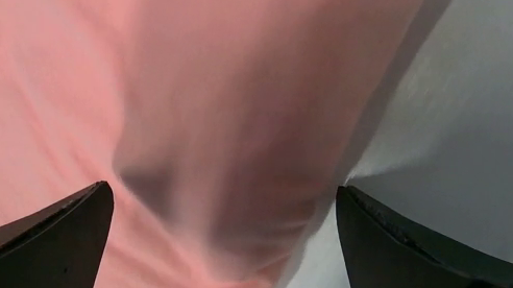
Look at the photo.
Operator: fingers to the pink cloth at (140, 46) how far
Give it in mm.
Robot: It's 63 millimeters.
